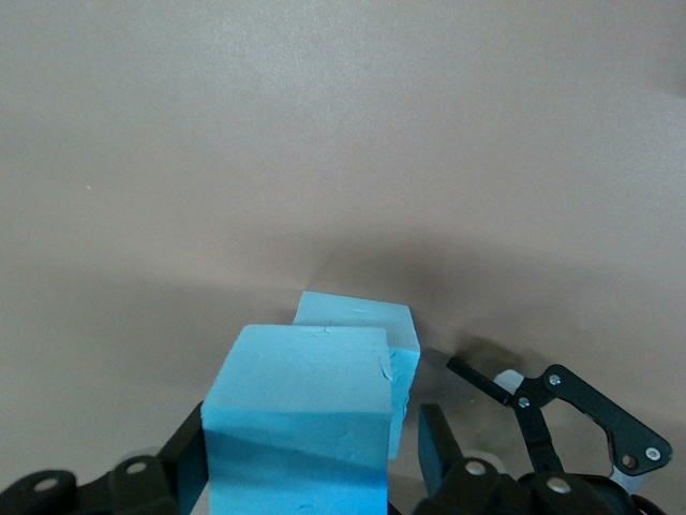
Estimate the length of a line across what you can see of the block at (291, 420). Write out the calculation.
Actual size ≈ 6.1 cm
Edge pixels: (202, 420), (390, 420)
Size in the image = 390 - 202 = 188 px
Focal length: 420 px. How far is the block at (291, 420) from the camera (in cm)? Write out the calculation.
Distance from the camera = focal length * actual size / size in the image = 420 * 6.1 / 188 = 13.6 cm
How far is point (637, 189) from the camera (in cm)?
21.9
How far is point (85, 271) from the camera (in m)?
0.246
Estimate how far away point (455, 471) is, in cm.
10.8
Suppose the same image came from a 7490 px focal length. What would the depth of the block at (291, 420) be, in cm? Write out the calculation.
Distance from the camera = focal length * actual size / size in the image = 7490 * 6.1 / 188 = 243.0 cm
